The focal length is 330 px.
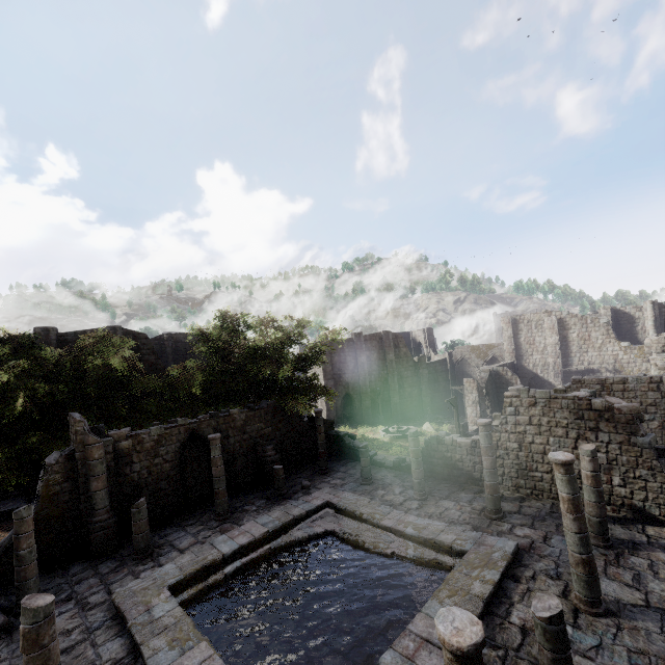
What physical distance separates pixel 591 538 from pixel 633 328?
44.6 meters

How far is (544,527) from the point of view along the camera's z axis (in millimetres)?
12680

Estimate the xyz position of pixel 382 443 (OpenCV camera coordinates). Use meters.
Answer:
(5.07, 11.14, 33.47)

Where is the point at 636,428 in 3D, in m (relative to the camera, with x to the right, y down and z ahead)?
(11.53, 3.64, 12.61)

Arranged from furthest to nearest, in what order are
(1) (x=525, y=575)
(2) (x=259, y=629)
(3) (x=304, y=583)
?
(3) (x=304, y=583)
(1) (x=525, y=575)
(2) (x=259, y=629)

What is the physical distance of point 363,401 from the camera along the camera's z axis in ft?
146

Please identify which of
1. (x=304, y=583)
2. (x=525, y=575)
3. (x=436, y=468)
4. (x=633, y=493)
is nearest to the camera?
(x=525, y=575)

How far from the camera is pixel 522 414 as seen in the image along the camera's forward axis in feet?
50.4

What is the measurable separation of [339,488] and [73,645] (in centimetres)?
1186

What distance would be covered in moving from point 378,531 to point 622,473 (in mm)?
9871

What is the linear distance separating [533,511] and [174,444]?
17.0 metres

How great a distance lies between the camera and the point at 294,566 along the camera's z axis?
40.4ft

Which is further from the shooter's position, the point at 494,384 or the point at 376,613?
the point at 494,384

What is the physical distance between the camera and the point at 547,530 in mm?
12477

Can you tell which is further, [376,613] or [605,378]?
[605,378]

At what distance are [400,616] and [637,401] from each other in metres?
21.7

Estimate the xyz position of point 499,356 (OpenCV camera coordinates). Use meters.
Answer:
(22.71, 3.33, 45.28)

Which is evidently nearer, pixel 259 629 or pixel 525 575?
pixel 259 629

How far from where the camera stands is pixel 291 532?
14.7 m

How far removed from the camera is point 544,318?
41.9 metres

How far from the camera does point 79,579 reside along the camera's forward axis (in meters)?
12.5

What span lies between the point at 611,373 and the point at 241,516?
42280 mm

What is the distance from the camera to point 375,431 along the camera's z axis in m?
38.8
